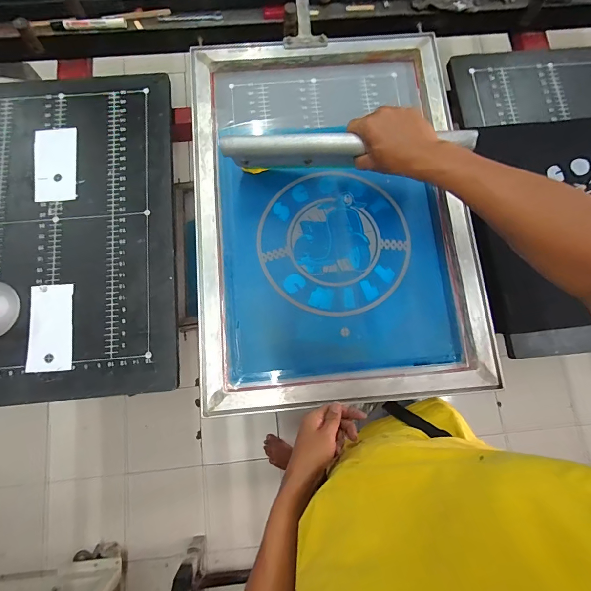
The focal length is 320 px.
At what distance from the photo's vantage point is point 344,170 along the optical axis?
1.977 feet

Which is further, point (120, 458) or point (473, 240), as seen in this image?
point (120, 458)

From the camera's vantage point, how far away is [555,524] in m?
0.199

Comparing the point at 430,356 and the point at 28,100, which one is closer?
the point at 430,356

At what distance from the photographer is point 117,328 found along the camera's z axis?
20.80 inches

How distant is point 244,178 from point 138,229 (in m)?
0.210

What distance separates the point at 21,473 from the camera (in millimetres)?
1421

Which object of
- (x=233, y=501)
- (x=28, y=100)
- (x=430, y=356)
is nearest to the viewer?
(x=430, y=356)

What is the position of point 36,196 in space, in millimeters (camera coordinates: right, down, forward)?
(-469, -178, 569)

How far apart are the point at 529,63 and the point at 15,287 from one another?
42.47 inches

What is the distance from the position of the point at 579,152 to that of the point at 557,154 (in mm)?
48

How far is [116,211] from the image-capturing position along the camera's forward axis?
56.6cm

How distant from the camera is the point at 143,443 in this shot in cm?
131.9

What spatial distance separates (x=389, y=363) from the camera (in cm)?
54.0

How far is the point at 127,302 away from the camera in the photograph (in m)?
0.537

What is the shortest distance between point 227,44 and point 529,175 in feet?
1.942

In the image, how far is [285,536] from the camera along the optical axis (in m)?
0.396

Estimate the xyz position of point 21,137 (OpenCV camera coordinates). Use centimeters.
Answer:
(-51.4, -29.5, 58.9)

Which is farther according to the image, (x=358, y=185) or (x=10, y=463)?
(x=10, y=463)

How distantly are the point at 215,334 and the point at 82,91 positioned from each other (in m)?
0.544

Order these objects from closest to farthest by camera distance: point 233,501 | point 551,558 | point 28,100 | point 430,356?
point 551,558 < point 430,356 < point 28,100 < point 233,501

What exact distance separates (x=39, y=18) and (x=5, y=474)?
1732 mm

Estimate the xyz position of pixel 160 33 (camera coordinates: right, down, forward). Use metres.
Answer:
(-0.277, -0.537, 0.657)
